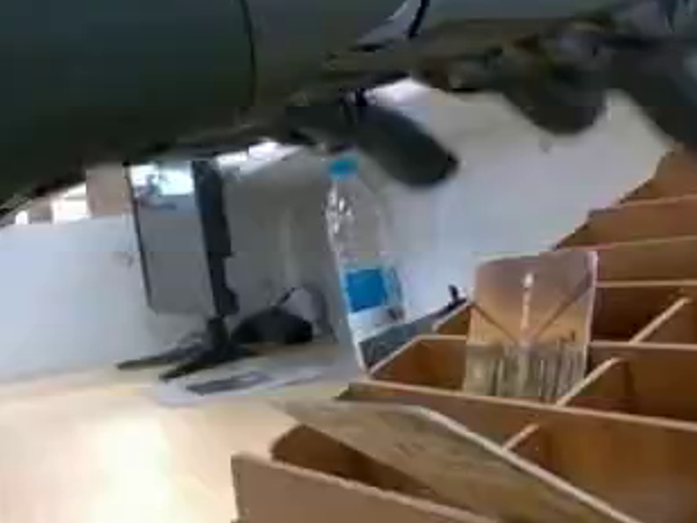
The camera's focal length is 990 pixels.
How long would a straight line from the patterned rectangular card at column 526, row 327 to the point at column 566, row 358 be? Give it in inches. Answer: 0.7
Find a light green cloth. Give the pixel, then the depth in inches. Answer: not found
